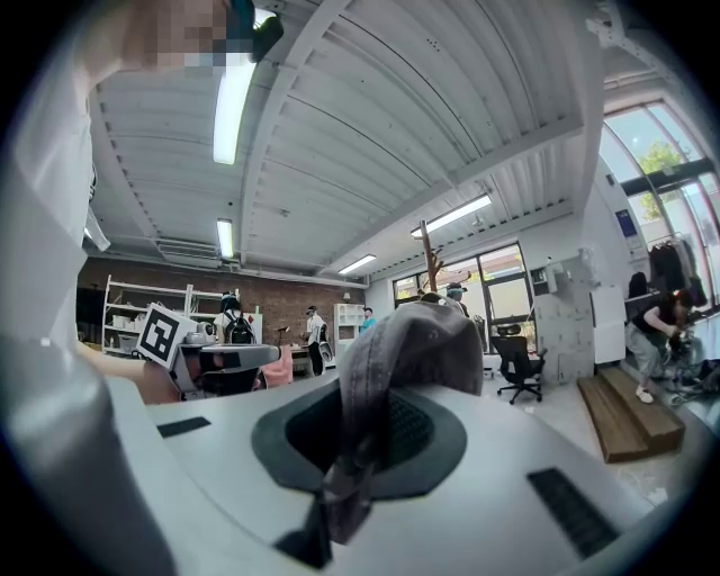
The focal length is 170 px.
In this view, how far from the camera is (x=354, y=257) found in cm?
418.4

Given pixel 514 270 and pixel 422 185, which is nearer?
pixel 422 185

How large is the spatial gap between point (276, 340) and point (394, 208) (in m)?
3.91

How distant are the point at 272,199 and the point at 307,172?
0.70 metres

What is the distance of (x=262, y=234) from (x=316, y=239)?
1.02 m

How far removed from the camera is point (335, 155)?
1505 millimetres

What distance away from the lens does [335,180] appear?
6.035ft

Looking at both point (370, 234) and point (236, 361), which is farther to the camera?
point (370, 234)

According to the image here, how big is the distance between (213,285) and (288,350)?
2.36 metres

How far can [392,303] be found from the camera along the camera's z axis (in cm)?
487.8

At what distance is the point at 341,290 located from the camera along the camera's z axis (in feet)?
17.14

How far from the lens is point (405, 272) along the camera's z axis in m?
4.64

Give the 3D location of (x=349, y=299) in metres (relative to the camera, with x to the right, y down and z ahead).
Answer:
(-0.448, 0.360, 5.253)

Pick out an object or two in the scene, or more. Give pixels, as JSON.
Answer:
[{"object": "cap", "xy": [419, 342]}]

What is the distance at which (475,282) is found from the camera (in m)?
3.28

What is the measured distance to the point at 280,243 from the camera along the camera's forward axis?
10.490 ft

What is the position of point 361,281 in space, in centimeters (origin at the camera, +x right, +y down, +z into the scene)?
(-6.6, -21.0, 551.7)

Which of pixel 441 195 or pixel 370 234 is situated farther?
pixel 370 234
